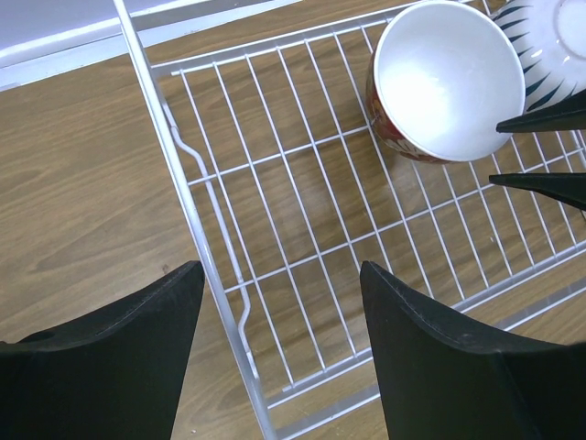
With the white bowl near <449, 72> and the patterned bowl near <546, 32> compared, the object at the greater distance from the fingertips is the patterned bowl.
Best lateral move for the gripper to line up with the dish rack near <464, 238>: right.
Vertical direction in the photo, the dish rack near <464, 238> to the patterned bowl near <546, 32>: up.
